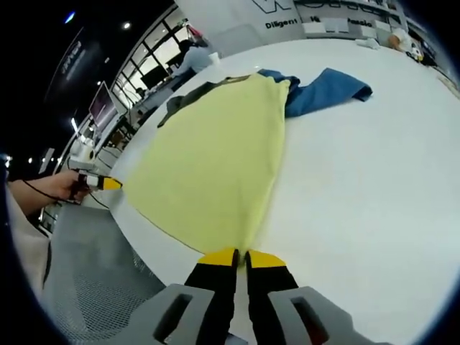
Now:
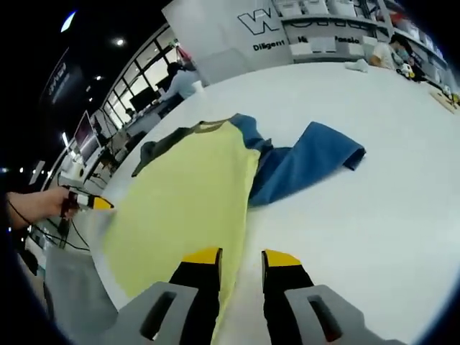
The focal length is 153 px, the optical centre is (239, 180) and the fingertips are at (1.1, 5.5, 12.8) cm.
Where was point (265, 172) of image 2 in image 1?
[294, 95]
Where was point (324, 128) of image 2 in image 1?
[338, 73]
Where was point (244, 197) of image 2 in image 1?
[280, 109]
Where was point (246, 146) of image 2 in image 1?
[277, 82]
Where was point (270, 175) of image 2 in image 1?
[299, 95]
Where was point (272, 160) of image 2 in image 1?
[298, 89]
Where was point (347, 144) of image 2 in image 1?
[356, 82]
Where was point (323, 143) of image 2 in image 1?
[338, 81]
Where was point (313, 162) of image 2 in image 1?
[331, 91]
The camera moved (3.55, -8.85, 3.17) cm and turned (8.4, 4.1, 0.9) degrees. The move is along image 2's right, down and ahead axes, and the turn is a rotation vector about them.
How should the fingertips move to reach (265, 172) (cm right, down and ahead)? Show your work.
Same point in image 1: (294, 95)
Lens distortion: too large to triangulate
Estimated depth ≈ 18.5 cm
Right of the camera = (x - centre x) * depth / focal length = (265 - 239) * 18.5 / 153 = 3.1 cm
Down from the camera = (y - centre y) * depth / focal length = (172 - 180) * 18.5 / 153 = -1.0 cm
From the fingertips = (right, down, depth) - fingertips = (3.1, -1.0, 18.5) - (1.1, 5.5, 12.8) = (2.0, -6.5, 5.7) cm
Would the fingertips close on that exact spot? no
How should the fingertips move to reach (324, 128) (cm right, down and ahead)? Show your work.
Same point in image 1: (338, 73)
Lens distortion: too large to triangulate
Estimated depth ≈ 17.2 cm
Right of the camera ≈ 11.4 cm
Down from the camera ≈ -7.0 cm
From the fingertips = (right, down, depth) - fingertips = (11.4, -7.0, 17.2) - (1.1, 5.5, 12.8) = (10.3, -12.5, 4.4) cm
Would the fingertips close on that exact spot? no
